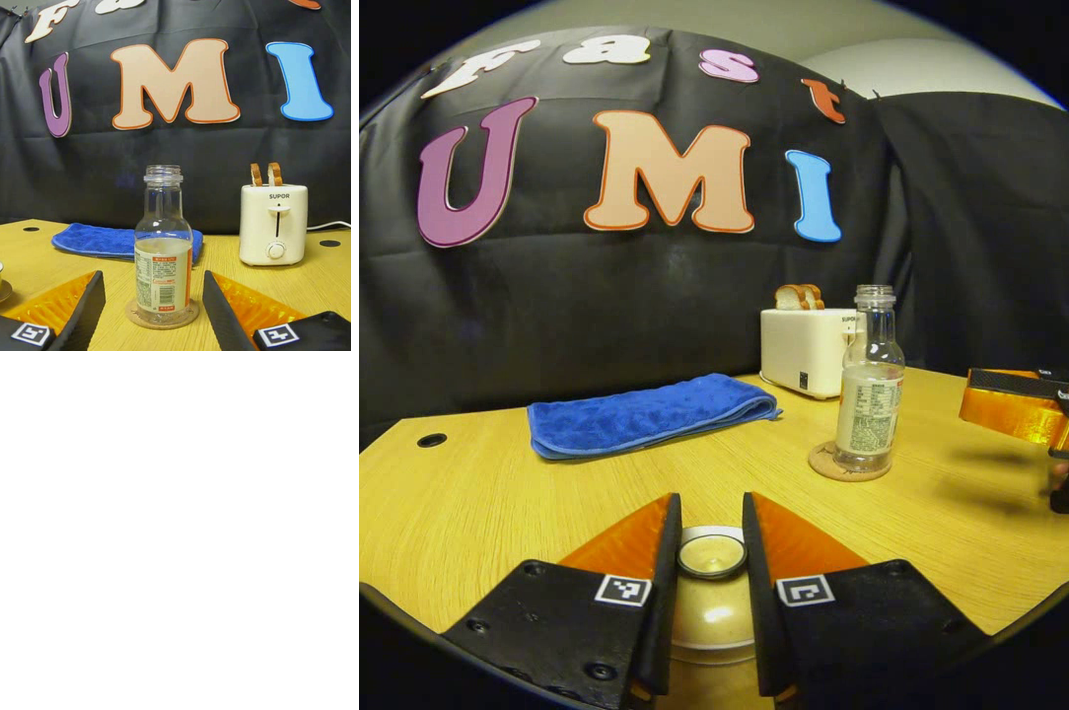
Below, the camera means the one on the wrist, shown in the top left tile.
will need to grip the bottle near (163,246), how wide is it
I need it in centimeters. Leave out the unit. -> 6
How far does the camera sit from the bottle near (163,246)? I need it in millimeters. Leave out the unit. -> 203
